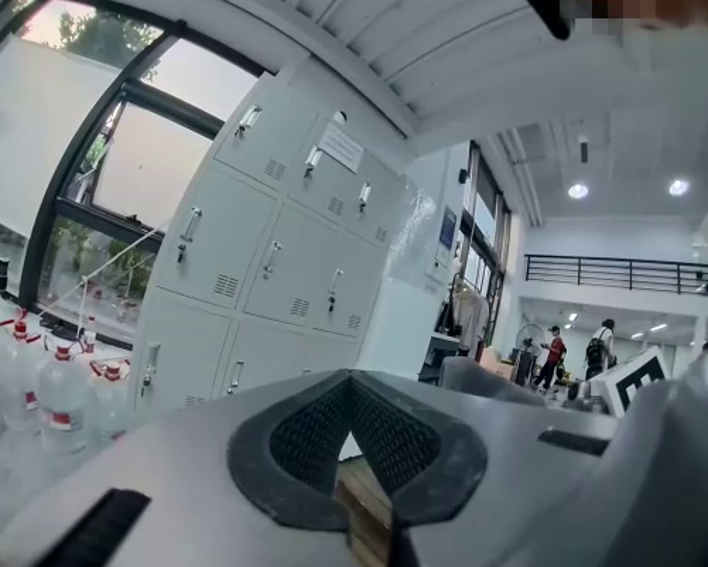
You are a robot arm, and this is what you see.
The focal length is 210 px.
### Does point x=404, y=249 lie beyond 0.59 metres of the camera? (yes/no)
yes

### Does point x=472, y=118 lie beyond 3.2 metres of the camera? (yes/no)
no

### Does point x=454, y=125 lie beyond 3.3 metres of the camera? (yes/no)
no

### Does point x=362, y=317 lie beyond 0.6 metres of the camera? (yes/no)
yes

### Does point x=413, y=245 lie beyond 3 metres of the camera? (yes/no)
no

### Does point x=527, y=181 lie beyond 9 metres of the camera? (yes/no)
no

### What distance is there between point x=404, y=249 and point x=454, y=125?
Point x=404, y=249 and point x=454, y=125 sit about 1.15 metres from each other.

